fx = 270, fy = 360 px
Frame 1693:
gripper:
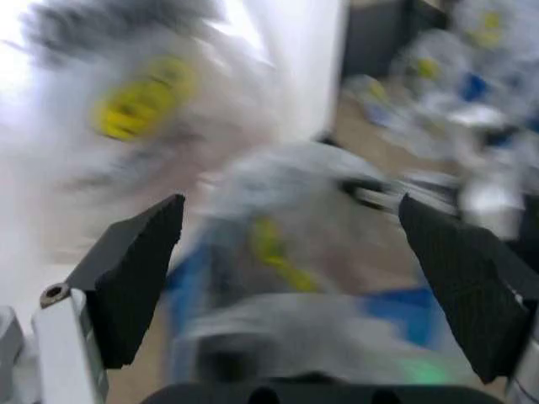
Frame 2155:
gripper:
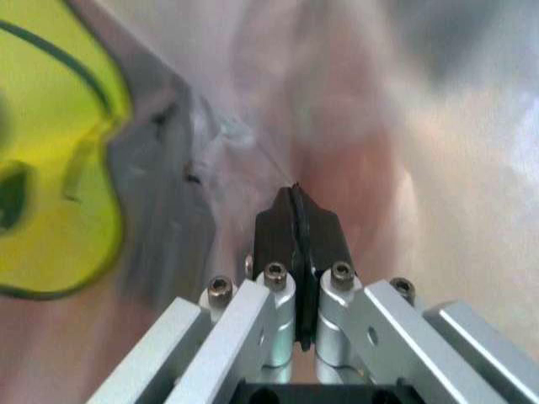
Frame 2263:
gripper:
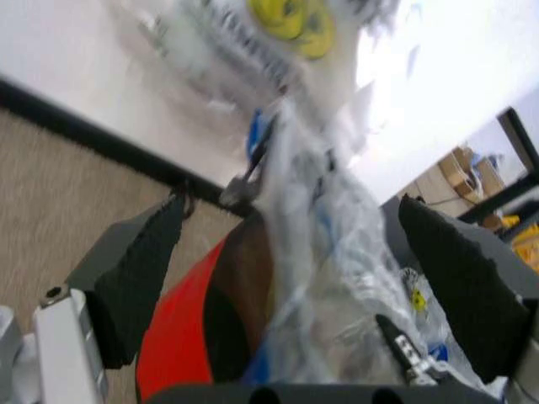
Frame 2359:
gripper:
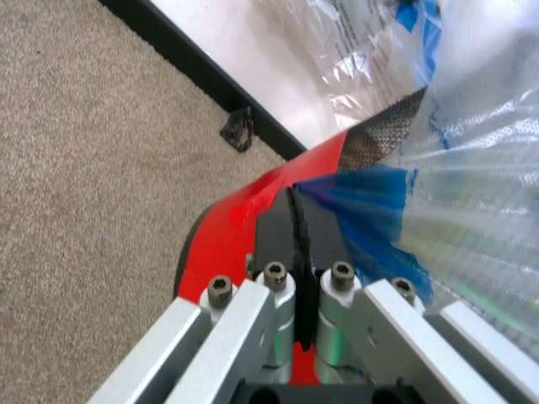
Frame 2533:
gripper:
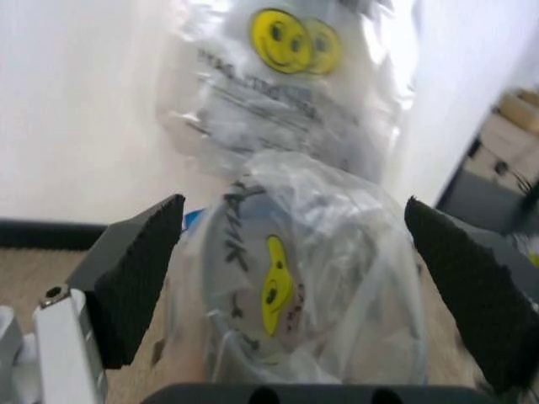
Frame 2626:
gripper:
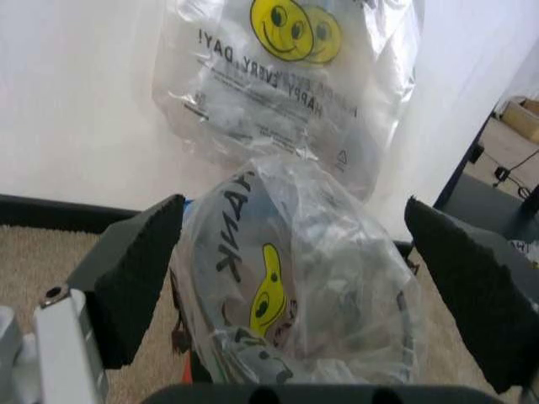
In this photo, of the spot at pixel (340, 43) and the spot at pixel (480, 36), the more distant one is the spot at pixel (480, 36).
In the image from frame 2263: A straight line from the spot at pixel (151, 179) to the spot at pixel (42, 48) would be 22.4 cm long.
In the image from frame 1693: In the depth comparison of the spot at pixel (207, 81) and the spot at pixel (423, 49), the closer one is the spot at pixel (207, 81).
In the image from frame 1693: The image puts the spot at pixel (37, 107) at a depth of 29.3 cm.
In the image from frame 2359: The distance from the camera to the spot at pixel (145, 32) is 41.9 cm.
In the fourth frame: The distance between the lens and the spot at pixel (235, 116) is 51.0 cm.
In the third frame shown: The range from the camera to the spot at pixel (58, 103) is 44.6 cm.
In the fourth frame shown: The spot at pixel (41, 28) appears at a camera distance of 32.9 cm.
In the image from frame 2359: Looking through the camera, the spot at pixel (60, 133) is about 31.5 cm away.
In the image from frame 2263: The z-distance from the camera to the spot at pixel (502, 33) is 46.6 cm.
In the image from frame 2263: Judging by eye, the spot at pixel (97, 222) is 44.6 cm from the camera.
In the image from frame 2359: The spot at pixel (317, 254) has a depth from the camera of 10.0 cm.
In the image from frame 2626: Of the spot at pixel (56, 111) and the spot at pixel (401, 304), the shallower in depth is the spot at pixel (401, 304).
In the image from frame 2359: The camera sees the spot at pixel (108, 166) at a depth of 34.4 cm.
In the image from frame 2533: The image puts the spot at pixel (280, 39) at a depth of 38.9 cm.
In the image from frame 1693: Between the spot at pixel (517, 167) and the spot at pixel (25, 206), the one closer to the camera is the spot at pixel (25, 206).
